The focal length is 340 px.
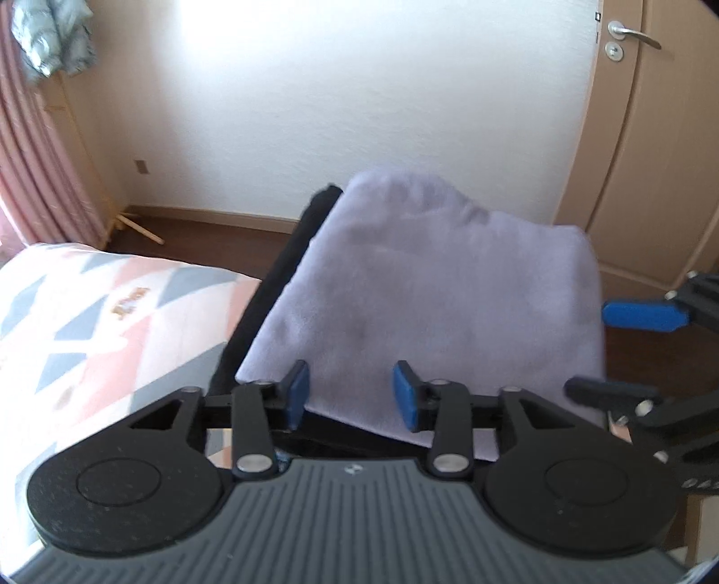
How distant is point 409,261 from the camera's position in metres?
0.214

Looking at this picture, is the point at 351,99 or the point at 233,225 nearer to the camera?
the point at 351,99

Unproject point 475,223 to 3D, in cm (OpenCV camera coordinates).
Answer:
(9.0, -4.9, 23.7)

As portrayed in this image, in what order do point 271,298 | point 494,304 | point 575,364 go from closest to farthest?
point 575,364
point 494,304
point 271,298

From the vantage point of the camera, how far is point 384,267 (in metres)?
0.211

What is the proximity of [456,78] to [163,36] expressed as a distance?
1.074 metres

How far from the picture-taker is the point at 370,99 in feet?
3.099

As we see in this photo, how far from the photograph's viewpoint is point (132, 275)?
0.510 meters

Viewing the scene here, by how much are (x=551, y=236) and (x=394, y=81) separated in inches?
34.71

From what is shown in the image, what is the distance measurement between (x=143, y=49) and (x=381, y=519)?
1552 millimetres

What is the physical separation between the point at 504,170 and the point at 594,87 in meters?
0.438

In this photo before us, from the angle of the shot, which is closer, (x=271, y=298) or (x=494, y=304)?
(x=494, y=304)

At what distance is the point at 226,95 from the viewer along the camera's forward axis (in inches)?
40.54

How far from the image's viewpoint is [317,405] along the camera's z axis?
0.165m

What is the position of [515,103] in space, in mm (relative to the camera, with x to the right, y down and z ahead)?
(476, -546, 804)

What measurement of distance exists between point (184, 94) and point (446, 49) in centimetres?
98.0

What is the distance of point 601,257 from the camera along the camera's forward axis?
95.2 cm

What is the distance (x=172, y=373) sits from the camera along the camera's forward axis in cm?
35.8

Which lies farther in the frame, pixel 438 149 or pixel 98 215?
pixel 98 215

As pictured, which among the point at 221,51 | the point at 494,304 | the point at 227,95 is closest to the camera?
the point at 494,304

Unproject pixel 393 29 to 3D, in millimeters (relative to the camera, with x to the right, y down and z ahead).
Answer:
(113, -736, 747)

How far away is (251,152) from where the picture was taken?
47.81 inches

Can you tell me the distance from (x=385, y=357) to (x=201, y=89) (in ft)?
4.284
